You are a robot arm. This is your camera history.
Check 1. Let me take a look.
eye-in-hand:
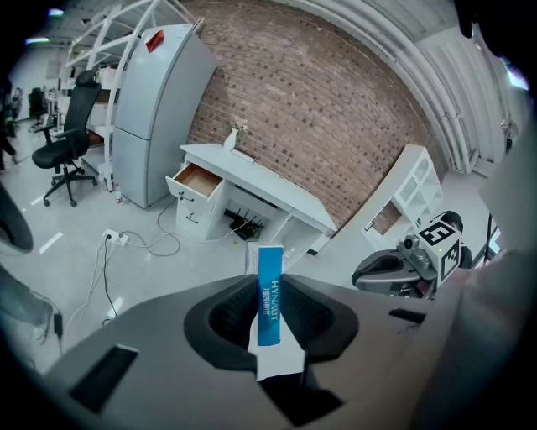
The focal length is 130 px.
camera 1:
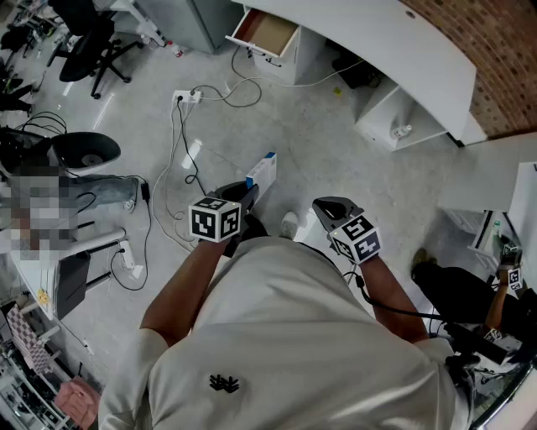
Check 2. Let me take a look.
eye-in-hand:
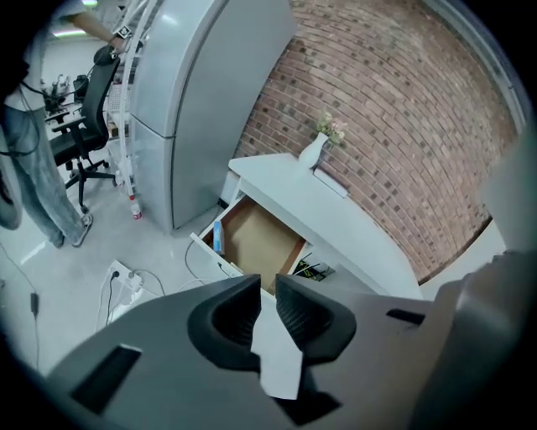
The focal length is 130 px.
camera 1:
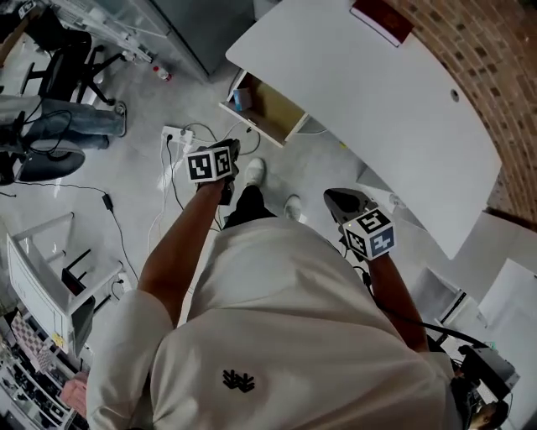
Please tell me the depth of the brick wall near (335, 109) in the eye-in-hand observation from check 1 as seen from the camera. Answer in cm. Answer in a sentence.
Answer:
That's 100.3 cm.
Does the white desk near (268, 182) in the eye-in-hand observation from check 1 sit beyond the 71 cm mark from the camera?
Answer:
yes
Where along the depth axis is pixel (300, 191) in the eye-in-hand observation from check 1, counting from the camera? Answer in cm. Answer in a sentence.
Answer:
It's roughly 133.6 cm from the lens.
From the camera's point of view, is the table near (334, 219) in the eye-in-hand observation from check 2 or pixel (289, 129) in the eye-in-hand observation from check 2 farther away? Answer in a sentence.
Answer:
My answer is pixel (289, 129) in the eye-in-hand observation from check 2.
